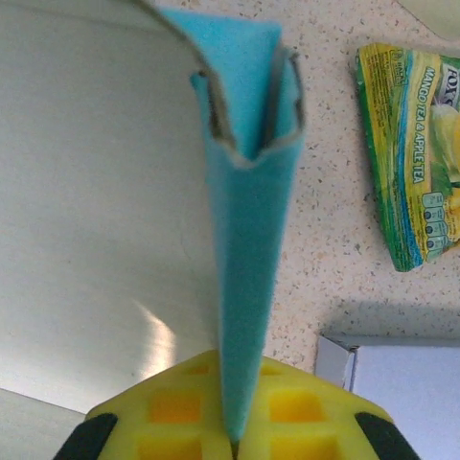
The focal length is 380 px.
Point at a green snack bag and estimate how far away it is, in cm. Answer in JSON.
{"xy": [444, 144], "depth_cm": 21.9}
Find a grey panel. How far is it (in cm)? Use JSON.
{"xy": [46, 192], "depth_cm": 17.9}
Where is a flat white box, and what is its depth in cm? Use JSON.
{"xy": [448, 402], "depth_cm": 22.2}
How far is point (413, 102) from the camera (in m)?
0.22
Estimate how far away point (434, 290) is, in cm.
25.5
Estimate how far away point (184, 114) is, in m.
0.19
